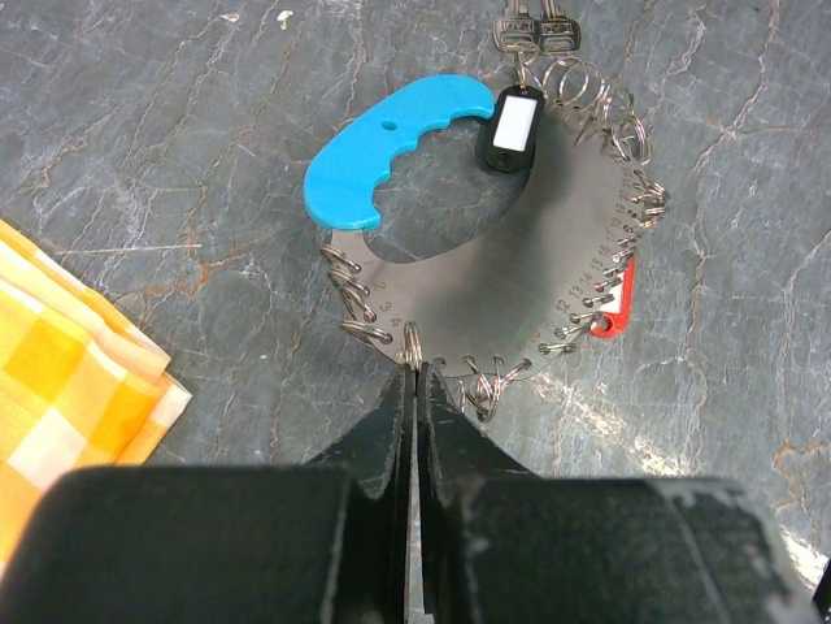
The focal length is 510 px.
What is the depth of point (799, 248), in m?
0.247
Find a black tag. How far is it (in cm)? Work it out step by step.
Pixel: (509, 142)
Edges: (501, 172), (521, 87)
Span in pixels = sqrt((521 - 501)^2 + (172 - 87)^2) = 87 px
True span: about 4.0 cm
Distance = focal length * true span / span in pixels = 510 * 4.0 / 87 = 23.4 cm
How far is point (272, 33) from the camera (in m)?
0.244
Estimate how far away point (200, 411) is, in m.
0.208
